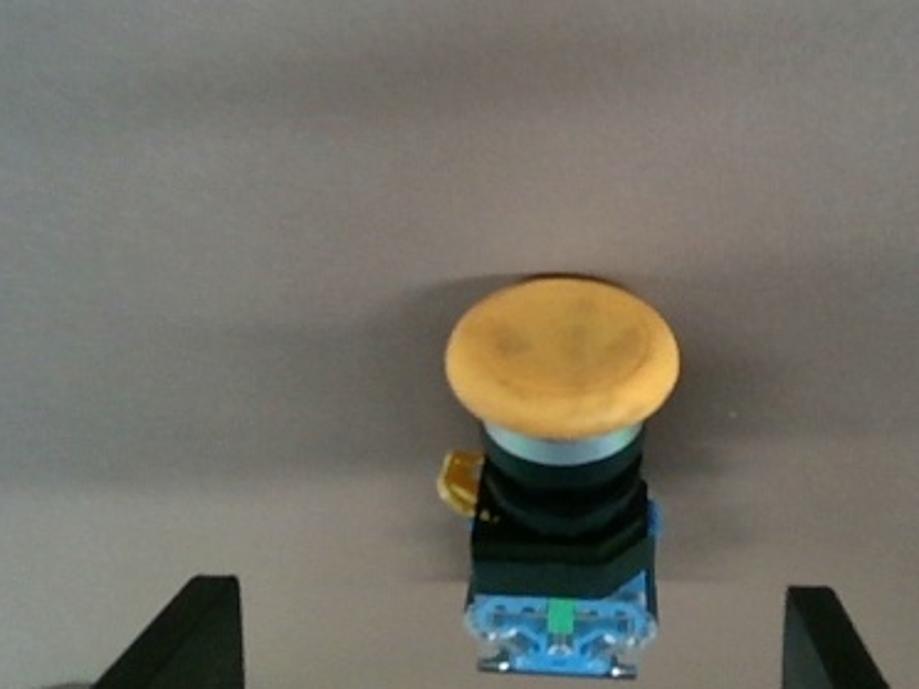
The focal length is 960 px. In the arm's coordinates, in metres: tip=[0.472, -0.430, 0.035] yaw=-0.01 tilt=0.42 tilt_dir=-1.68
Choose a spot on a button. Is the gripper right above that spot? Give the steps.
Button: pixel (554, 445)
Spot straight below the gripper: (520, 581)
Error right in the image ~ 0.008 m
Error up in the image ~ 0.035 m
Image right, in the arm's axes = (cos(yaw), sin(yaw)) = (cos(-0.01), sin(-0.01)) = (1.000, -0.010)
Image up, in the arm's axes = (-sin(yaw), cos(yaw)) = (0.010, 1.000)
Move = error right * image right + error up * image up = 0.008 * (1.000, -0.010) + 0.035 * (0.010, 1.000) = (0.008, 0.035) m
Target = tip + move = (0.472, -0.430) + (0.008, 0.035) = (0.480, -0.395) m
Distance to move = sqrt(0.008**2 + 0.035**2) = 0.036 m
Lined up (within 0.02 m)? 0.036 >= 0.02, so no
